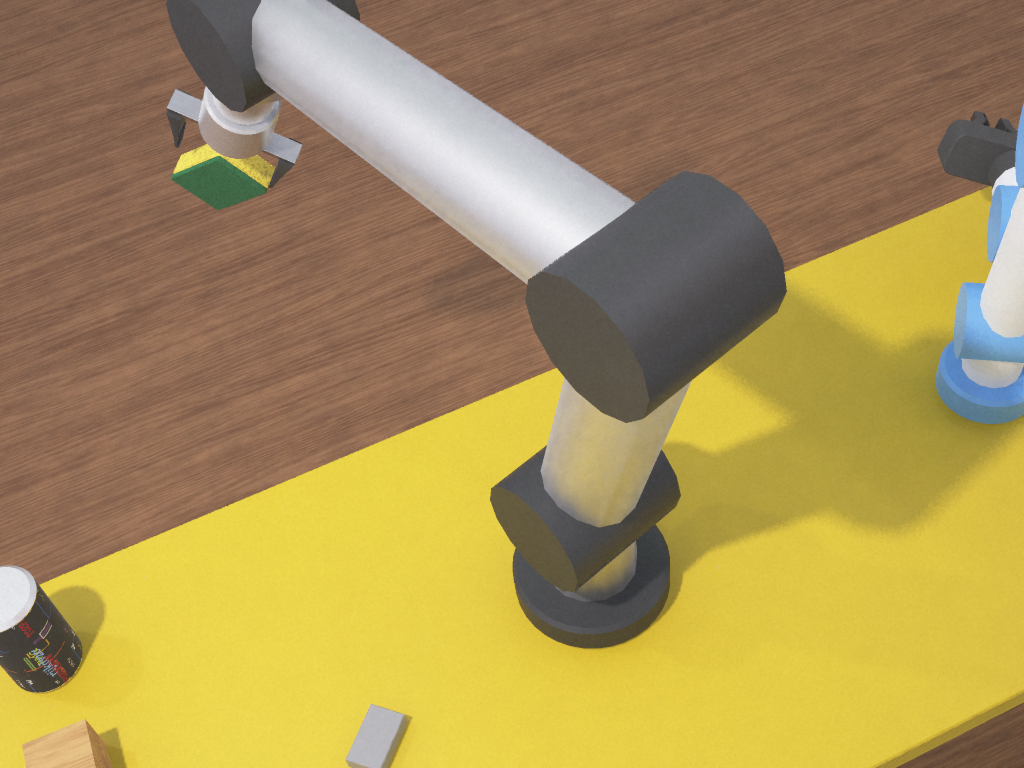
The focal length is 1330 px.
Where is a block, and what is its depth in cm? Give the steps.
Location: (376, 738)
Endpoints: (358, 732), (395, 748)
Span in pixels = √((395 − 358)² + (748 − 732)²) = 40 px
Physical span ≈ 3.6 cm
Distance = focal length × physical span / span in pixels = 1330 × 3.6 / 40 = 119.7 cm
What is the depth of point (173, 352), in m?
2.390
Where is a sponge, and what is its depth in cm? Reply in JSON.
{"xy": [222, 177], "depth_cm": 135.1}
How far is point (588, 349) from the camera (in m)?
0.792
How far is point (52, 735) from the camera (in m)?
1.115
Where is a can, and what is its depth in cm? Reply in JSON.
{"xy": [34, 635], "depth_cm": 113.6}
